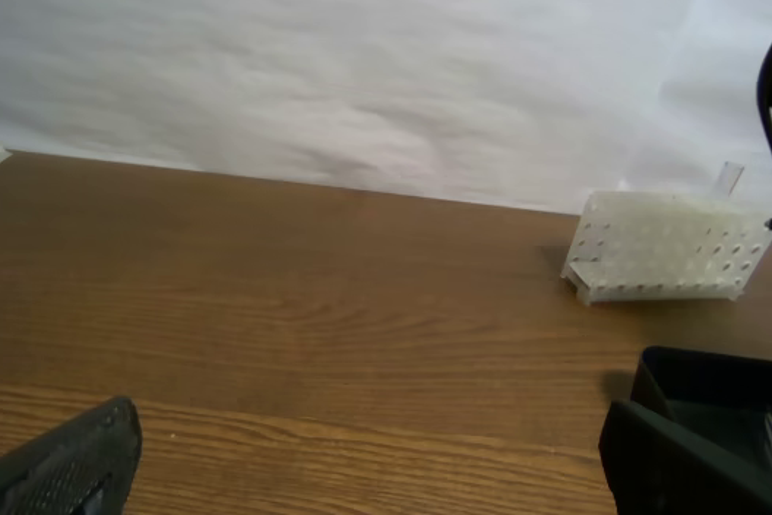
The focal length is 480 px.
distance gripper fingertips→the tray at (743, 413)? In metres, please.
About 0.378 m straight-line.
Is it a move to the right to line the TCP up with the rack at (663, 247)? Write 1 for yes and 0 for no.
1
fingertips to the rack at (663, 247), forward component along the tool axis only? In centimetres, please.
About 34.0 cm, forward only.
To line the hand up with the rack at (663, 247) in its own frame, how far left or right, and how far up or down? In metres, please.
It's 0.254 m right and 0.118 m down in the gripper's frame.
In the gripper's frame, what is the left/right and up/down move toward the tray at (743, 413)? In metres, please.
To center the tray at (743, 413) on the tool axis, the gripper moves 0.262 m right and 0.183 m down.
